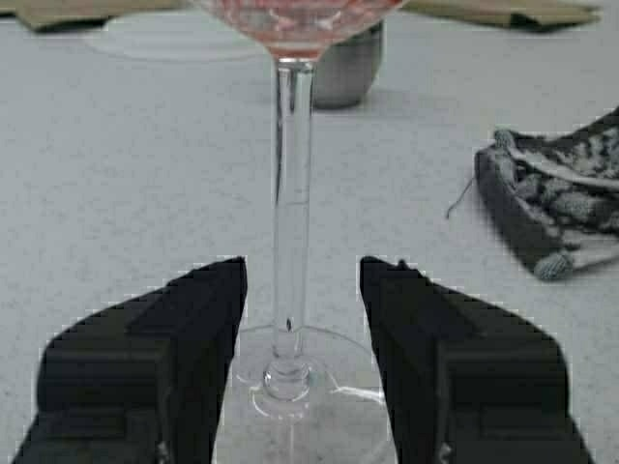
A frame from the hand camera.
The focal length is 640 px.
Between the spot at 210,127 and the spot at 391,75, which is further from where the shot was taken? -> The spot at 391,75.
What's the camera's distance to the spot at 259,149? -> 14 inches.
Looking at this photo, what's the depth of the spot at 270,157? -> 13 inches.
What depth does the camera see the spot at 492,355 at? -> 3 inches.
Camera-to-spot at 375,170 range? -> 13 inches.
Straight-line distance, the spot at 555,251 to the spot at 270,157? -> 6 inches.
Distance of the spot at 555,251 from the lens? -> 10 inches.
